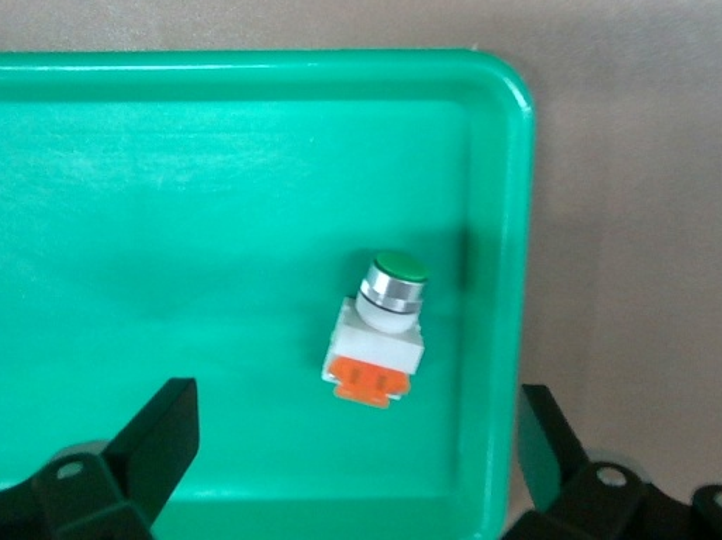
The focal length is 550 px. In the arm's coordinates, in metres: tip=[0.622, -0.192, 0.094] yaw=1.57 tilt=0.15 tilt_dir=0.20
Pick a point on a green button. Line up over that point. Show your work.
Green button: at (396, 265)
Spot straight below the gripper: (363, 314)
Offset right in the picture ≈ 0.014 m
Offset up in the picture ≈ 0.019 m
Picture right, in the arm's axes = (cos(yaw), sin(yaw)) = (cos(1.57), sin(1.57)) = (0.001, 1.000)
Picture up, in the arm's axes = (-sin(yaw), cos(yaw)) = (-1.000, 0.001)
Move = offset right · picture right + offset up · picture up = 0.014 · (0.001, 1.000) + 0.019 · (-1.000, 0.001) = (-0.019, 0.014) m
Goal = tip + move = (0.622, -0.192) + (-0.019, 0.014) = (0.603, -0.178) m
Length of the move = √((-0.019)² + 0.014²) = 0.024 m
Already lined up (within 0.02 m)? 0.024 ≥ 0.02, so no
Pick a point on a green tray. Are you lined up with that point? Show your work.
Green tray: at (158, 215)
Spot straight below the gripper: (363, 314)
Offset right in the picture ≈ -0.092 m
Offset up in the picture ≈ 0.040 m
Picture right, in the arm's axes = (cos(yaw), sin(yaw)) = (cos(1.57), sin(1.57)) = (0.001, 1.000)
Picture up, in the arm's axes = (-sin(yaw), cos(yaw)) = (-1.000, 0.001)
Move = offset right · picture right + offset up · picture up = -0.092 · (0.001, 1.000) + 0.040 · (-1.000, 0.001) = (-0.040, -0.092) m
Goal = tip + move = (0.622, -0.192) + (-0.040, -0.092) = (0.582, -0.284) m
Length of the move = √((-0.040)² + (-0.092)²) = 0.100 m
Lined up (within 0.02 m)? 0.100 ≥ 0.02, so no
